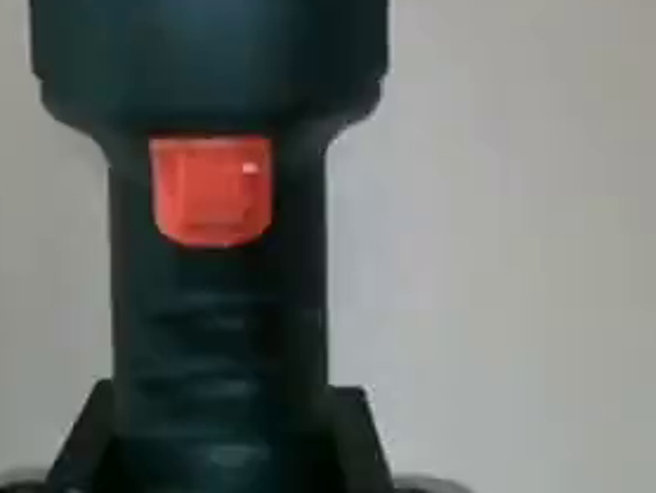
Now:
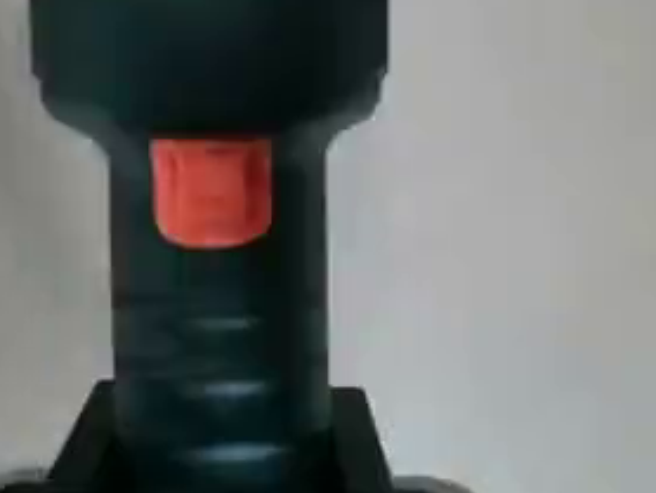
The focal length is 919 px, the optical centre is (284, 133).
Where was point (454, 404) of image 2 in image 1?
out of view
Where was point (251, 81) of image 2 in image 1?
moved
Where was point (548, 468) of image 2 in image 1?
out of view
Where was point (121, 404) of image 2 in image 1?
on the gripper
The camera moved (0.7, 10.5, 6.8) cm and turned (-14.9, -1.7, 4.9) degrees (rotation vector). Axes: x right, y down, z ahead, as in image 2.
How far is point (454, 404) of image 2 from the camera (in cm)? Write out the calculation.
Same point in image 1: out of view, so can't triangulate
Depth ≈ 50.1 cm
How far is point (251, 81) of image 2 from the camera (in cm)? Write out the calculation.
Same point in image 1: it moved, so can't triangulate
Depth ≈ 11.0 cm
